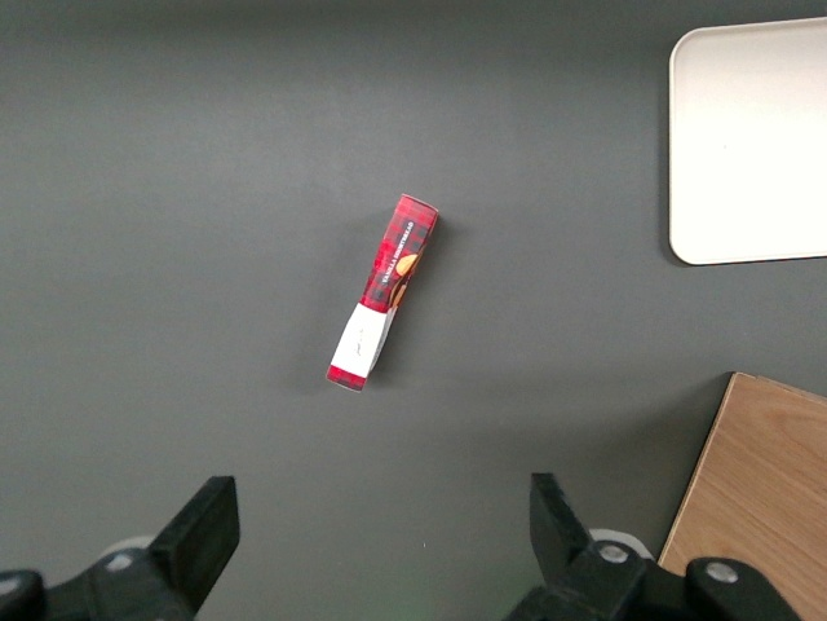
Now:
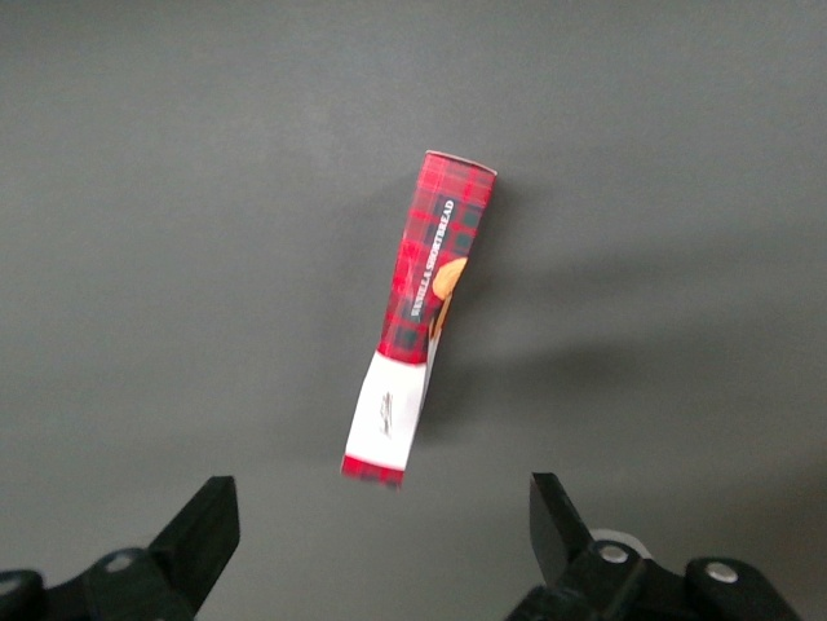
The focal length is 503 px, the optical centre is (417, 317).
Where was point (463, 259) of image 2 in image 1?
[415, 255]
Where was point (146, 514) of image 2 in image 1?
[169, 421]
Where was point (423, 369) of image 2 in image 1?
[385, 317]
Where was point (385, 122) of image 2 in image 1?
[378, 175]
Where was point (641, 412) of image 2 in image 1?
[518, 376]
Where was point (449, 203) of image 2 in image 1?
[410, 223]
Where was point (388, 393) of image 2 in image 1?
[362, 328]
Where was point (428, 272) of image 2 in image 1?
[394, 259]
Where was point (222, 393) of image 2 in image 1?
[244, 336]
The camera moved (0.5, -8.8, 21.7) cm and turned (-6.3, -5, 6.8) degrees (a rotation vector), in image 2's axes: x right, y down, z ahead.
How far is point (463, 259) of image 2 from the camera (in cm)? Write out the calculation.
Same point in image 1: (415, 255)
Lens distortion: small
With the camera's turn undone = (415, 255) rotated by (6.3, 5, -6.8) degrees = (448, 196)
Shift in y = 196 - 259 = -63 px
Pixels from centre = 196 - 317 = -121 px
Depth = (focal length * move down - pixels from centre * move ahead) / shift = (503 * (-8.8) - (-121) * 21.7) / (-63) = (-4426.4 - (-2625.7)) / (-63) = -1800.7 / (-63) = 28.6 cm
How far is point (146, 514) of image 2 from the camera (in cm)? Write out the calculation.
Same point in image 1: (169, 421)
Lens distortion: small
With the camera's turn undone = (169, 421) rotated by (6.3, 5, -6.8) degrees = (235, 386)
Shift in y = 386 - 514 = -128 px
Pixels from centre = 386 - 317 = 69 px
Depth = (focal length * move down - pixels from centre * move ahead) / shift = (503 * (-8.8) - 69 * 21.7) / (-128) = (-4426.4 - 1497.3) / (-128) = -5923.7 / (-128) = 46.3 cm
